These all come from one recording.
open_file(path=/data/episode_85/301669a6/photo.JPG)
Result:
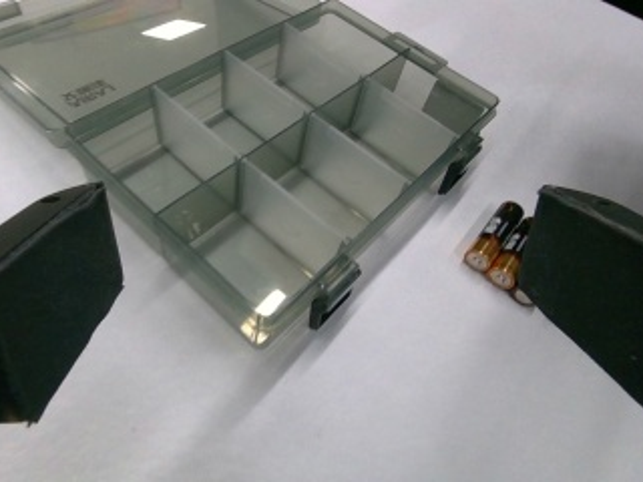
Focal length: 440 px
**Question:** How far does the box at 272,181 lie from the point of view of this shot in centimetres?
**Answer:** around 19.3 cm

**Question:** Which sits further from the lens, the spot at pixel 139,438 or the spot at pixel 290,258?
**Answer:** the spot at pixel 290,258

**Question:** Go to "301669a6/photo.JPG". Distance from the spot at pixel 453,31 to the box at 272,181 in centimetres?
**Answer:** around 27.1 cm

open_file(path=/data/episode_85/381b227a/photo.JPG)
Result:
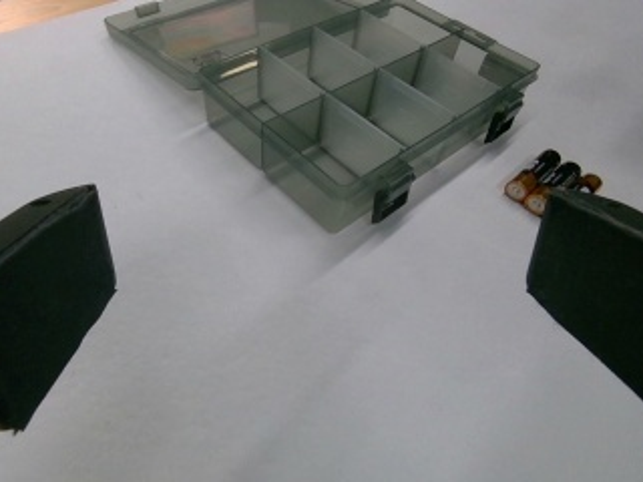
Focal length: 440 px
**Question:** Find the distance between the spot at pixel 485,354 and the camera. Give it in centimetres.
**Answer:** around 21.8 cm

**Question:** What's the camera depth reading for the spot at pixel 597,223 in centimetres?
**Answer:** around 7.7 cm

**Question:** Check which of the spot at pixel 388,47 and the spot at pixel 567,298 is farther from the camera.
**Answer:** the spot at pixel 388,47

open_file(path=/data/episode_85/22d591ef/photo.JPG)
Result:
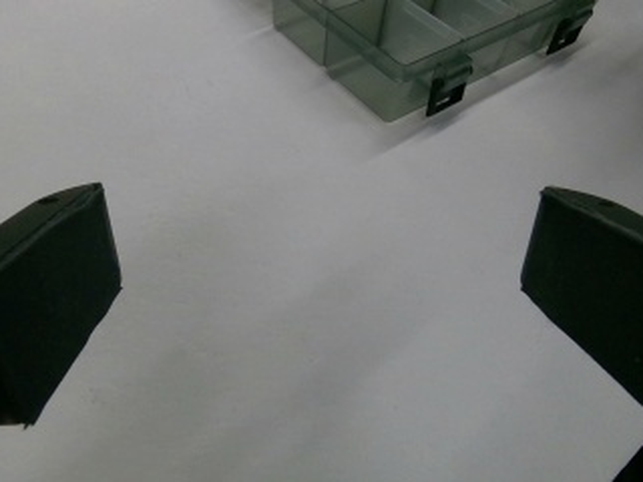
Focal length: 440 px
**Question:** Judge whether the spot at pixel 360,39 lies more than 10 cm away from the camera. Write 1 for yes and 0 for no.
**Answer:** 1

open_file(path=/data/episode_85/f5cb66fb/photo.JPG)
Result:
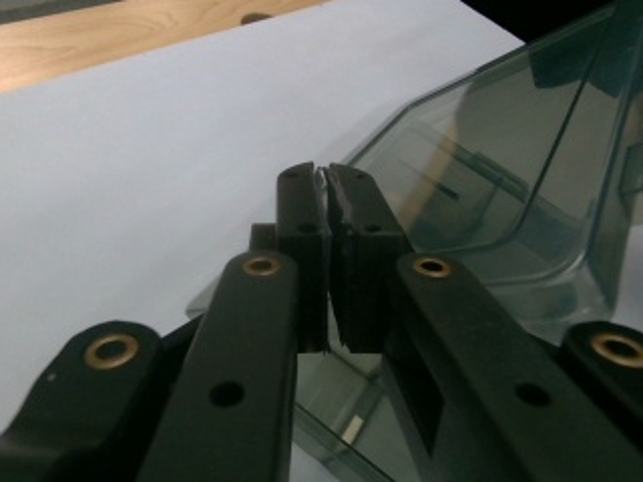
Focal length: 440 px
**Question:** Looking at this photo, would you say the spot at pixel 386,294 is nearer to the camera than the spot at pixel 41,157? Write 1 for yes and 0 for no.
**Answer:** 1

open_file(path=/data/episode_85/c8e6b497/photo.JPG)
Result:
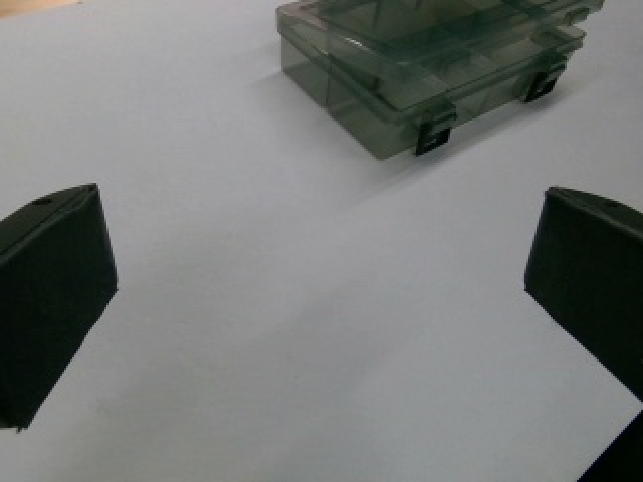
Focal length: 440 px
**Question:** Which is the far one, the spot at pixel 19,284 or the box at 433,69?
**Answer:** the box at 433,69

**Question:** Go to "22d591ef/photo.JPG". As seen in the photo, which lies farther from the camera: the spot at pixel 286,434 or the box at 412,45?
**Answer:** the box at 412,45

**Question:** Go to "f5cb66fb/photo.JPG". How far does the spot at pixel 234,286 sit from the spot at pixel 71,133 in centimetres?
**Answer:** around 23.3 cm

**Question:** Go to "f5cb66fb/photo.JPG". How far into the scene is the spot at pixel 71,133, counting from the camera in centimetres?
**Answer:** around 25.1 cm

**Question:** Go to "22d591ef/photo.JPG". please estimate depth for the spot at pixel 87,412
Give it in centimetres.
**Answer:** around 16.1 cm

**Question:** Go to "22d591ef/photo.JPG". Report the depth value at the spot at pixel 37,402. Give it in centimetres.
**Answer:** around 6.5 cm

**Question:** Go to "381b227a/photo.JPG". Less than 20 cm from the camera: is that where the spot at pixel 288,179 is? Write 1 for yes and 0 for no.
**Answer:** 0

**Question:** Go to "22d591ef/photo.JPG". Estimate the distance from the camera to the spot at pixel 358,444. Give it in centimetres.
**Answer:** around 16.6 cm

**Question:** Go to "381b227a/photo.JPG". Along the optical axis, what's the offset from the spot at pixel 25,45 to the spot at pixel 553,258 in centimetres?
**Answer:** around -23.8 cm

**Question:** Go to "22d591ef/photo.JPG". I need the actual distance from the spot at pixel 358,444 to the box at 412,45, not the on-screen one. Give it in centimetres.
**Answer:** around 23.3 cm

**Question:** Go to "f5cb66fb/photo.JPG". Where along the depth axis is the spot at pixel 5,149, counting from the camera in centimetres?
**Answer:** around 23.2 cm

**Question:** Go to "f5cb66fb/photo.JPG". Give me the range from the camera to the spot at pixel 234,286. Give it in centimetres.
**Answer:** around 7.4 cm

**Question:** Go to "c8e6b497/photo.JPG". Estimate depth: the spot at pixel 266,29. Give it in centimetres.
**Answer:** around 38.5 cm

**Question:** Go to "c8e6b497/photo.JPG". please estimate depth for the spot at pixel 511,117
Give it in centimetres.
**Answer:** around 33.7 cm

